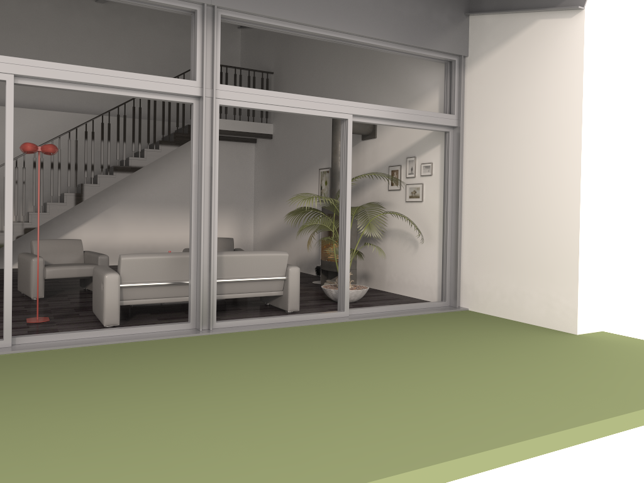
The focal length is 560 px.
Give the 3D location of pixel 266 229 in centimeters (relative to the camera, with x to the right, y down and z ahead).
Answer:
(-121, 22, 1209)

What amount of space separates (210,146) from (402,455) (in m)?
3.50

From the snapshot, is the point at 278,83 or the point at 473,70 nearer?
the point at 473,70

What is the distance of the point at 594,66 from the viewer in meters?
5.47

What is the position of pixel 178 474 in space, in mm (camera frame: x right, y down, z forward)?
(-628, 1112, 2434)

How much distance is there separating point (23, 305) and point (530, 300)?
575 centimetres

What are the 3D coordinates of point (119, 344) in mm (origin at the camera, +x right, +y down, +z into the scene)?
(-1726, 1058, 4742)

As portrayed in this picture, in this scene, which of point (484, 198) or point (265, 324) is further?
point (484, 198)

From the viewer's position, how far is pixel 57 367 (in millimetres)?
4026

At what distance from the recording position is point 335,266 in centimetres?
812

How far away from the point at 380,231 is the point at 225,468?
6074mm

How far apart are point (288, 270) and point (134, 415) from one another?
128 inches

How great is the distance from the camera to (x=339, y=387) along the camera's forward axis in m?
3.68

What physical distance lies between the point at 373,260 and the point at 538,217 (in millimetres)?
3104

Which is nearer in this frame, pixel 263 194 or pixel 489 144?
pixel 489 144

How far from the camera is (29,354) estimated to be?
172 inches

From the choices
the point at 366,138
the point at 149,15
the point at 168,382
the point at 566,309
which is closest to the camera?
the point at 168,382

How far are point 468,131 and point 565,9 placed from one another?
171cm

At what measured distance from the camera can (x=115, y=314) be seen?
5.34 m

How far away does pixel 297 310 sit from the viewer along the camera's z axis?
6.31 m

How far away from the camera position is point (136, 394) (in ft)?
11.4

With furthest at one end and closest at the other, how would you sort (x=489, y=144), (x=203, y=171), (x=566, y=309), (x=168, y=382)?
(x=489, y=144) → (x=566, y=309) → (x=203, y=171) → (x=168, y=382)

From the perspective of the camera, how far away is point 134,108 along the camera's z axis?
1046 centimetres
